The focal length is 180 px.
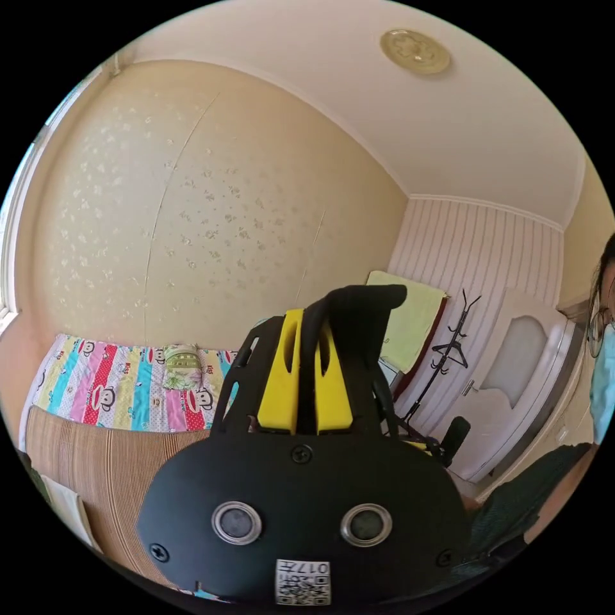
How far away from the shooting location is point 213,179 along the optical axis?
1061 millimetres

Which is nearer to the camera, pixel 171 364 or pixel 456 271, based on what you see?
pixel 171 364

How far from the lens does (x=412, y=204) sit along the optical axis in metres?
2.399

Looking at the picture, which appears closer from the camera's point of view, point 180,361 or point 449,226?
point 180,361

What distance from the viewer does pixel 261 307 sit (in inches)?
67.87

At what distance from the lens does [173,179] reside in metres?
0.883

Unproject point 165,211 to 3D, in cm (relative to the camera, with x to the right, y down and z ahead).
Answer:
(-105.8, -74.3, 95.1)

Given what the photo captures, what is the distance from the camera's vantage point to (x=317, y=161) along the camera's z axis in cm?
147.1

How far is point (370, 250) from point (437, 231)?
3.589 feet

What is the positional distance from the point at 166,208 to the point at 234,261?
28.27 inches

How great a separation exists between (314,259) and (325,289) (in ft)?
1.290

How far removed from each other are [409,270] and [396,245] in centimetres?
49.2

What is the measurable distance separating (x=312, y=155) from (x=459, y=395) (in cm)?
308.9

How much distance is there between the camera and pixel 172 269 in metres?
1.134

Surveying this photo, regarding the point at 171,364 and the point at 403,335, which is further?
the point at 403,335

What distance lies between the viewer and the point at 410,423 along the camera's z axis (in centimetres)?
189.5

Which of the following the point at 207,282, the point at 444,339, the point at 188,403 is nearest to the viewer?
the point at 188,403

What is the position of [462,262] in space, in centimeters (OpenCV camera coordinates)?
(198.5, -64.7, 179.2)

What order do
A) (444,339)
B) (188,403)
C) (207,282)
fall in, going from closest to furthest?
(188,403) → (207,282) → (444,339)

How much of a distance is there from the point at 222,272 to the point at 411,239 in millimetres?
2615

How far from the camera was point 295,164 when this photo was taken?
1376mm

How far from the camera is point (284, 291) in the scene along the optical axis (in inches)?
71.20

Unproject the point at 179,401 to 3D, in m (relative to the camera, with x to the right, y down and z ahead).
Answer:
(-0.841, 0.575, 0.910)
